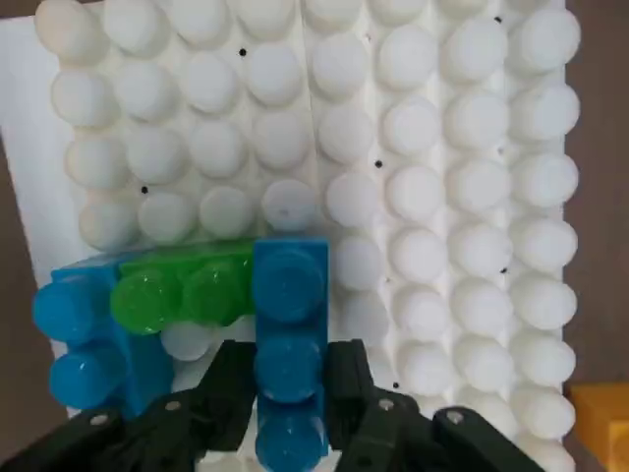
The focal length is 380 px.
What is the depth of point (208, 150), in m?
0.184
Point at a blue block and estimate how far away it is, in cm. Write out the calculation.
Position in the image: (291, 267)
Edges: (256, 355), (323, 356)
Size in pixels = √((323 - 256)² + (356 - 355)²) = 67 px
Real size ≈ 2.2 cm
Depth = focal length · real size / size in pixels = 380 · 2.2 / 67 = 12.5 cm
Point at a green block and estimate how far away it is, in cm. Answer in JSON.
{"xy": [200, 284], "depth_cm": 15.4}
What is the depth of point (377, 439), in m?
0.086
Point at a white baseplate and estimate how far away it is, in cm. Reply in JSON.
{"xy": [389, 128], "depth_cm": 17.9}
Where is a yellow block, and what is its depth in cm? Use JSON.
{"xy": [601, 403], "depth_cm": 22.1}
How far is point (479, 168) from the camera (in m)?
0.180
